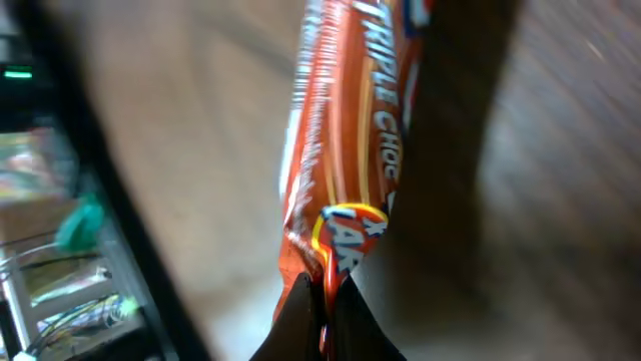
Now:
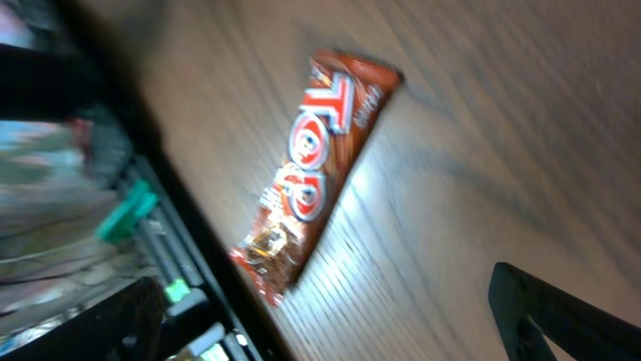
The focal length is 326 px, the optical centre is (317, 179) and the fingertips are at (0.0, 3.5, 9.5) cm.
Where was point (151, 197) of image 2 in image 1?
[98, 209]
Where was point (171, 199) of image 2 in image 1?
[114, 211]
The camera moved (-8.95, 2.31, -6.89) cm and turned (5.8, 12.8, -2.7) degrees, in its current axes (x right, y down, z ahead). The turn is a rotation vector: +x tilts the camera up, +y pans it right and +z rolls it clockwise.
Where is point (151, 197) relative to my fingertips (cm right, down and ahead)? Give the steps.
In image 1: (98, 209)
Lens distortion: small
Corrected for the turn = (98, 209) rotated by (-5.8, -12.8, 2.7) degrees = (-36, 238)
Shift in x = -36 − 151 = -187 px
Pixels from centre = -36 − 317 = -353 px
Depth = (focal length × move right − pixels from centre × move ahead) / shift = (326 × (-8.95) − (-353) × (-6.89)) / (-187) = (-2917.7 − 2432.17) / (-187) = -5349.87 / (-187) = 28.6 cm
Right of the camera = (x − centre x) × depth / focal length = (151 − 317) × 28.6 / 326 = -14.6 cm
Down from the camera = (y − centre y) × depth / focal length = (197 − 179) × 28.6 / 326 = 1.6 cm
Offset = (right, down, depth) − fingertips = (-14.6, 1.6, 28.6) − (0.0, 3.5, 9.5) = (-14.6, -1.9, 19.1) cm
Between the fingers? no
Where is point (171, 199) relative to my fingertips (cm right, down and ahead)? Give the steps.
In image 1: (114, 211)
Lens distortion: small
Corrected for the turn = (114, 211) rotated by (-5.8, -12.8, 2.7) degrees = (-13, 241)
Shift in x = -13 − 171 = -184 px
Pixels from centre = -13 − 317 = -330 px
Depth = (focal length × move right − pixels from centre × move ahead) / shift = (326 × (-8.95) − (-330) × (-6.89)) / (-184) = (-2917.7 − 2273.7) / (-184) = -5191.4 / (-184) = 28.2 cm
Right of the camera = (x − centre x) × depth / focal length = (171 − 317) × 28.2 / 326 = -12.6 cm
Down from the camera = (y − centre y) × depth / focal length = (199 − 179) × 28.2 / 326 = 1.7 cm
Offset = (right, down, depth) − fingertips = (-12.6, 1.7, 28.2) − (0.0, 3.5, 9.5) = (-12.6, -1.8, 18.7) cm
Between the fingers? no
